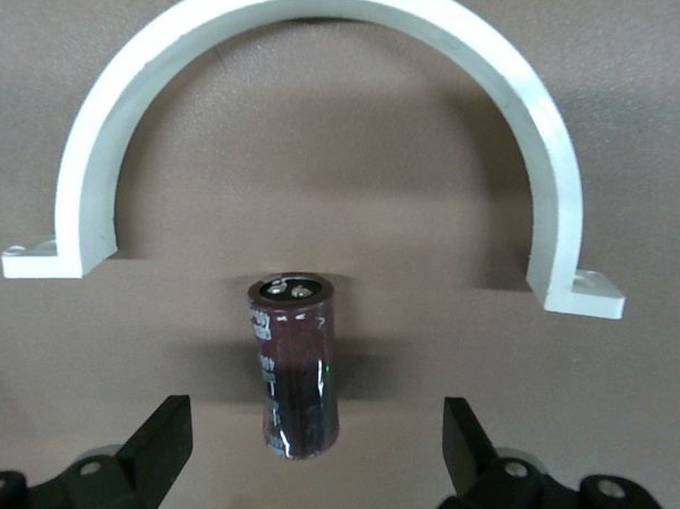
| the upright electrolytic capacitor at (294, 366) range from camera | 140 millimeters |
| depth reading for the point at (639, 428) | 182 millimeters |
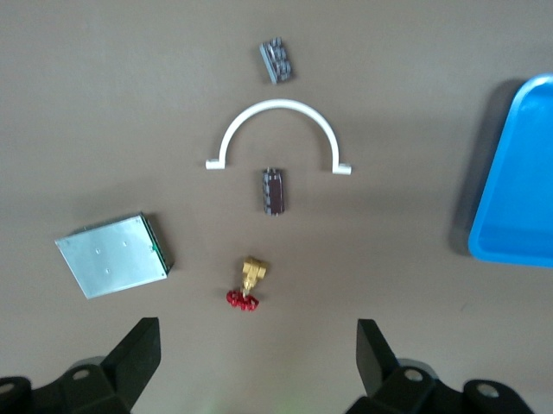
| the silver plate at (113, 254) range from camera | 472 millimeters |
| depth reading for the point at (505, 97) | 456 millimeters |
